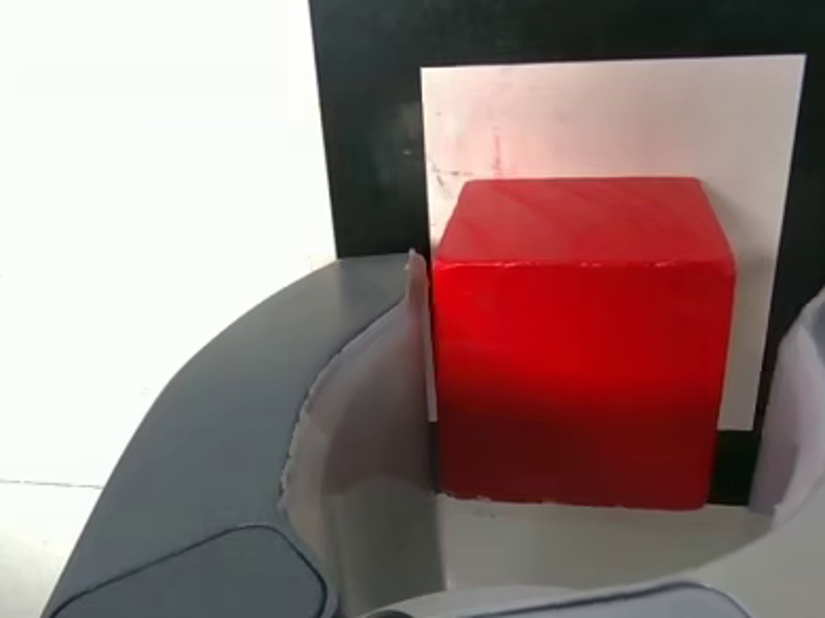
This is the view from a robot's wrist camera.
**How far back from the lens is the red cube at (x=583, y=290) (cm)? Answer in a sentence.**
In camera coordinates, the red cube at (x=583, y=290) has a depth of 10.8 cm.

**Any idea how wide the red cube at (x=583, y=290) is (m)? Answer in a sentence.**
The width of the red cube at (x=583, y=290) is 0.038 m.

